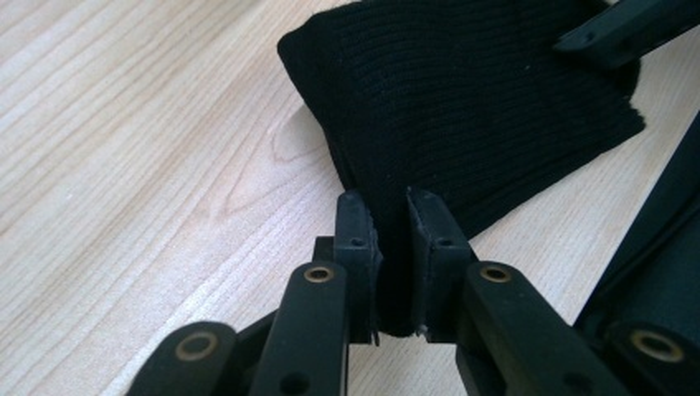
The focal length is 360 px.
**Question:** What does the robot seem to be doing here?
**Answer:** Folding or handling a cloth item

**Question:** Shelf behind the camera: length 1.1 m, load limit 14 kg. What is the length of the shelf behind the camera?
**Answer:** The shelf behind the camera is 1.1 m long.

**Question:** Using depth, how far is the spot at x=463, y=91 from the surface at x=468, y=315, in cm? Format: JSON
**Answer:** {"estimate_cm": 7.8}

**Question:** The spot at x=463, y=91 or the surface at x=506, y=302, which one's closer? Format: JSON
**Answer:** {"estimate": "surface at x=506, y=302"}

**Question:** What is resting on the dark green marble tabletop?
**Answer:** The tabletop isn't dark green marble; it is a pale wood-grain surface, with a black ribbed fabric item on it.

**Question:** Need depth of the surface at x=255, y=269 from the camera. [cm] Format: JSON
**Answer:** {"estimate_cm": 13.2}

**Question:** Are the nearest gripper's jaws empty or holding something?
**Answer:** Holding fabric

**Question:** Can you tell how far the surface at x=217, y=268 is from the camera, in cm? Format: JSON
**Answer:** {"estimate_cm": 13.1}

